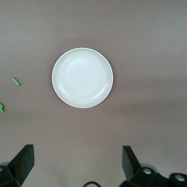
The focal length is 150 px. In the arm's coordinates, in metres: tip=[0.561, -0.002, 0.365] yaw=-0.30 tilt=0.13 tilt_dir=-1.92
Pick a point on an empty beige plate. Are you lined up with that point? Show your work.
Empty beige plate: pixel (82, 78)
Going straight down, the gripper lands at: (85, 85)
Offset right in the picture ≈ -0.010 m
Offset up in the picture ≈ 0.027 m
Picture right, in the arm's axes = (cos(yaw), sin(yaw)) = (cos(-0.30), sin(-0.30)) = (0.955, -0.296)
Picture up, in the arm's axes = (-sin(yaw), cos(yaw)) = (0.296, 0.955)
Move = offset right × picture right + offset up × picture up = -0.010 × (0.955, -0.296) + 0.027 × (0.296, 0.955) = (-0.002, 0.029) m
Target = tip + move = (0.561, -0.002) + (-0.002, 0.029) = (0.559, 0.027) m
Distance to move = √((-0.002)² + 0.029²) = 0.029 m
Lined up (within 0.02 m)? 0.029 ≥ 0.02, so no
